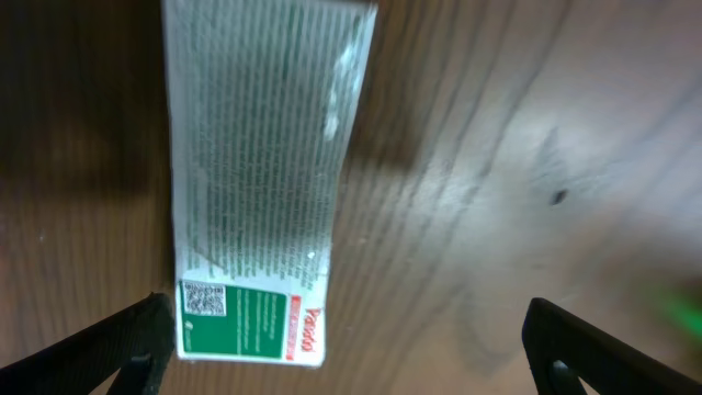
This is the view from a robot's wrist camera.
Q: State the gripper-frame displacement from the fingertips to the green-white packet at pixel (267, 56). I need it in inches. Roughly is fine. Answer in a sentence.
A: 1 inch to the left, 3 inches up and 1 inch forward to get there.
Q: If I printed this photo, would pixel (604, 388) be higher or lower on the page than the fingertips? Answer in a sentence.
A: In the photo, pixel (604, 388) appears lower than the fingertips.
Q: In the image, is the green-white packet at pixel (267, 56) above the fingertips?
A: Yes.
